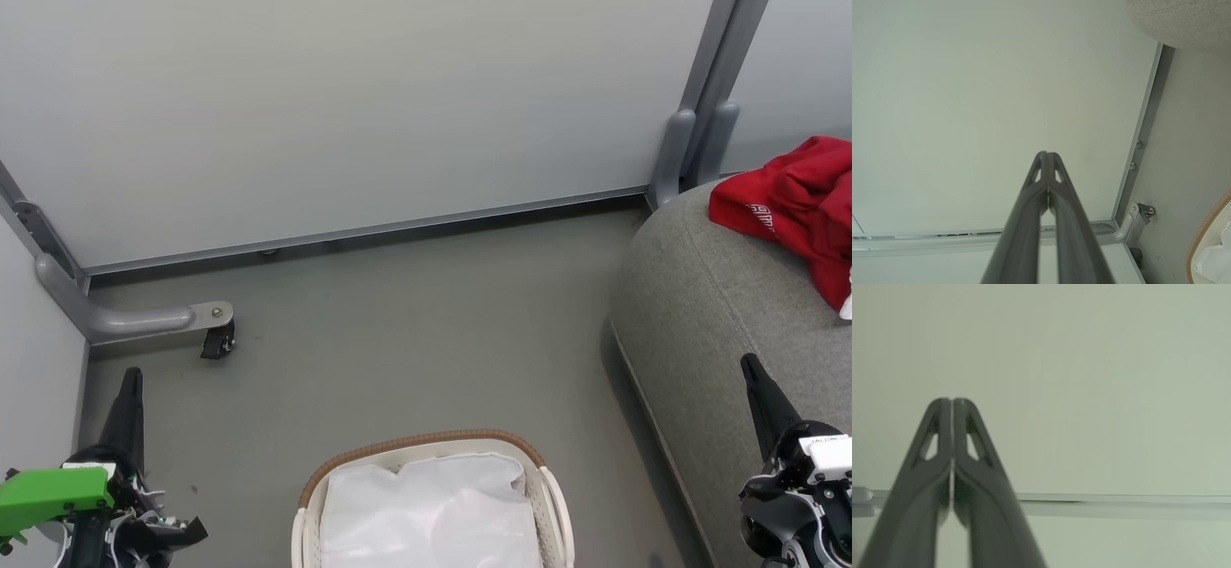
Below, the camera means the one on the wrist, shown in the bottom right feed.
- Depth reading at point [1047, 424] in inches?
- ~29.6 inches
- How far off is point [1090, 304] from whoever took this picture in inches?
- ~23.3 inches
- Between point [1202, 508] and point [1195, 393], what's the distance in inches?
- ~12.9 inches
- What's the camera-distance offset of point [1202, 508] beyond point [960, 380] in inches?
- ~10.7 inches
